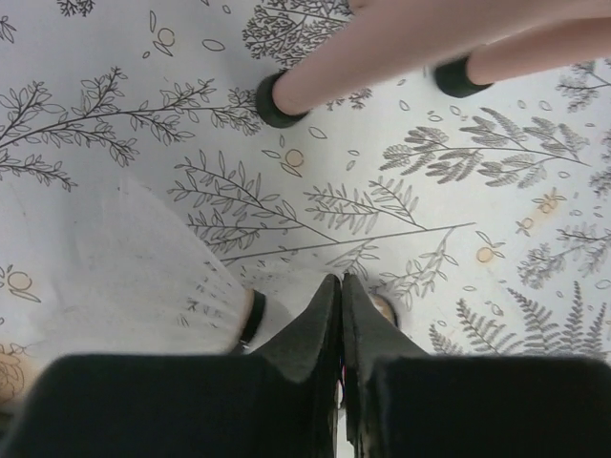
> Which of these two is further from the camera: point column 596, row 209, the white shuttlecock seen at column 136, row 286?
Point column 596, row 209
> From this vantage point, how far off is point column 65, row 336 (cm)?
17.8 cm
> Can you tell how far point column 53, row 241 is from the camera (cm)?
16.8 cm
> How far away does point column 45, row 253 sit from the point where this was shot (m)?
0.169 m
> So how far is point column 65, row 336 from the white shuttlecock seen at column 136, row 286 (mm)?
36 mm
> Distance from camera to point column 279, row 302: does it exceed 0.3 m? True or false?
False
